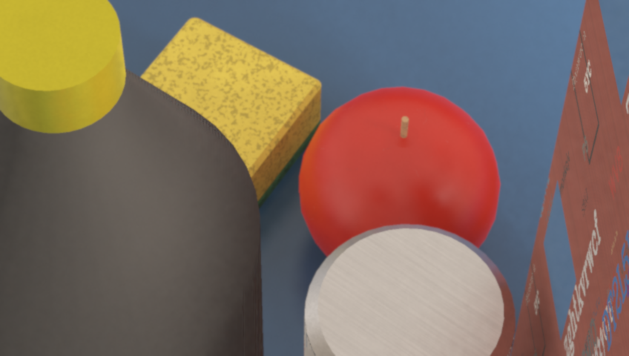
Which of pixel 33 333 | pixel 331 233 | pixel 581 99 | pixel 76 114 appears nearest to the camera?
pixel 76 114

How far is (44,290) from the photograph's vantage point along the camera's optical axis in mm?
434

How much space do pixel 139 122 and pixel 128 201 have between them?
18 millimetres

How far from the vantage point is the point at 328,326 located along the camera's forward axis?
580 millimetres

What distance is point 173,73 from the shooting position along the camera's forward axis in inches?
29.23

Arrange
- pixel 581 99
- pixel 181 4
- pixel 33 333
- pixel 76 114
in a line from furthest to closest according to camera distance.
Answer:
pixel 181 4, pixel 581 99, pixel 33 333, pixel 76 114

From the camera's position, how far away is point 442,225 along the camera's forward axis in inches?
26.76

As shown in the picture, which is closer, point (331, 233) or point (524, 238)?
point (331, 233)

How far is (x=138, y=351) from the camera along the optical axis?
44.5 centimetres

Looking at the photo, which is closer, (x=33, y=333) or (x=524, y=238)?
(x=33, y=333)

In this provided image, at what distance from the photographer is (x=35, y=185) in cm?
42.1

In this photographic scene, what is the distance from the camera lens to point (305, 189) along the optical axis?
0.699 m

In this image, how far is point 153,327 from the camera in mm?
444

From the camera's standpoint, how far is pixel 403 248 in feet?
1.955

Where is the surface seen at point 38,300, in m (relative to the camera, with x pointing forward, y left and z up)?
(0.436, 0.064, -0.028)

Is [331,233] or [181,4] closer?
[331,233]

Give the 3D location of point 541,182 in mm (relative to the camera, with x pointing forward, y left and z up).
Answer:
(755, -91, -2)

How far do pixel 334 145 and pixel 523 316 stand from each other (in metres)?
0.098

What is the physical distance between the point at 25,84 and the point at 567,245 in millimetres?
211

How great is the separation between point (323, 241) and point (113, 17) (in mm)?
300

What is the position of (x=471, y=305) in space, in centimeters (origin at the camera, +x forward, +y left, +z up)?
(58.5, -4.9, -4.0)

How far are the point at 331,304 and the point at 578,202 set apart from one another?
93 mm

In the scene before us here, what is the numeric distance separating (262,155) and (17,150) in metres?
0.308
